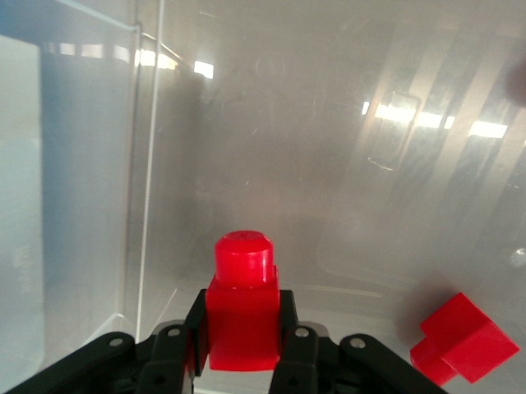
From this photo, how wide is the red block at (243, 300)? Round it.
3 centimetres
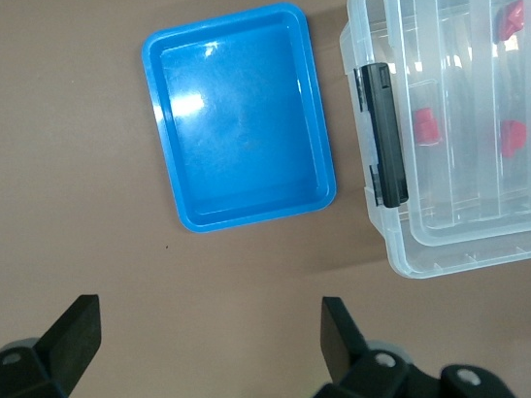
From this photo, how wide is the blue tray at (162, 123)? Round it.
27 centimetres
